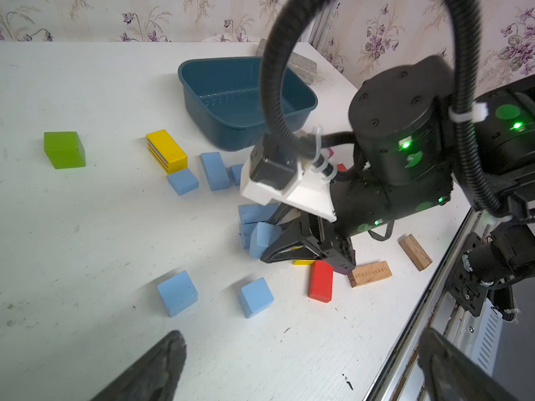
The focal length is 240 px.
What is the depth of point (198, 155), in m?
0.39
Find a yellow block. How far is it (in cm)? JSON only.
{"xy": [172, 160], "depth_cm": 33.0}
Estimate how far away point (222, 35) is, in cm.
62.7
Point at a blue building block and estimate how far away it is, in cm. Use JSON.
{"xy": [177, 290], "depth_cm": 24.9}
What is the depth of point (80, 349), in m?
0.22
